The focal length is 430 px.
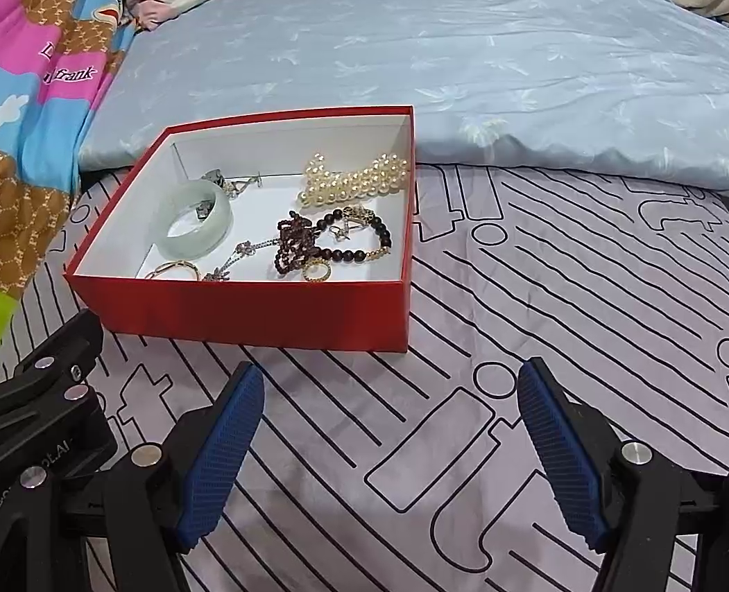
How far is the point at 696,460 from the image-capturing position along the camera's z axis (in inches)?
7.10

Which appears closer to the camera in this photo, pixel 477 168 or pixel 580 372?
pixel 580 372

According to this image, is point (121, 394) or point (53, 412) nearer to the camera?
point (53, 412)

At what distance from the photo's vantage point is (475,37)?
465 mm

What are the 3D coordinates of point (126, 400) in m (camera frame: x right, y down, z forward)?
(-0.159, 0.072, 0.251)

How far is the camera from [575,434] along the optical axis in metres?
0.081

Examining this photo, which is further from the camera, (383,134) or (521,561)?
(383,134)

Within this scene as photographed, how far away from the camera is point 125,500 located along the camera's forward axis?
0.065 meters

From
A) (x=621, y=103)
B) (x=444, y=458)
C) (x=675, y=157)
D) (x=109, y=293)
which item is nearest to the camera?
(x=444, y=458)

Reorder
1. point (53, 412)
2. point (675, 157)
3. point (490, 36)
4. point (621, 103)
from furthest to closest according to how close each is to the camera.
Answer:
point (490, 36) → point (621, 103) → point (675, 157) → point (53, 412)

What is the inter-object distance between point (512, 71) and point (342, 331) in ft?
1.159

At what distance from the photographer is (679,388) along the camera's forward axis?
8.24 inches

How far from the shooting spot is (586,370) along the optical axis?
0.756 feet

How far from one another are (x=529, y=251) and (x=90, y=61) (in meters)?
0.637

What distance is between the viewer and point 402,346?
250mm

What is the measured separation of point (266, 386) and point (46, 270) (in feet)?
0.891

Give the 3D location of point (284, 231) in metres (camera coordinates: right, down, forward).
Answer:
(-0.062, -0.049, 0.322)

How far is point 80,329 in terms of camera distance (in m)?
0.132

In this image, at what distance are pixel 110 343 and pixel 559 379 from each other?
306 mm

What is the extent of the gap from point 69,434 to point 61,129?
19.43 inches

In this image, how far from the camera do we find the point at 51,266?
0.336 meters

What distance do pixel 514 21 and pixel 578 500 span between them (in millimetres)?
653

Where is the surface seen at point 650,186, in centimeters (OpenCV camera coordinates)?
(26.1, -9.6, 32.1)
